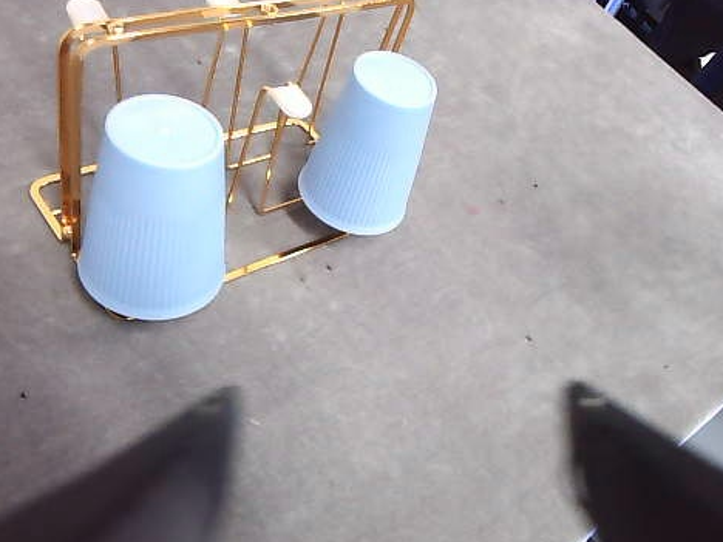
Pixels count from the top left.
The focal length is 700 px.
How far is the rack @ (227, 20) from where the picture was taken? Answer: Approximately 15.3 in.
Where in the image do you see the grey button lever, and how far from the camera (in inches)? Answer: No grey button lever visible.
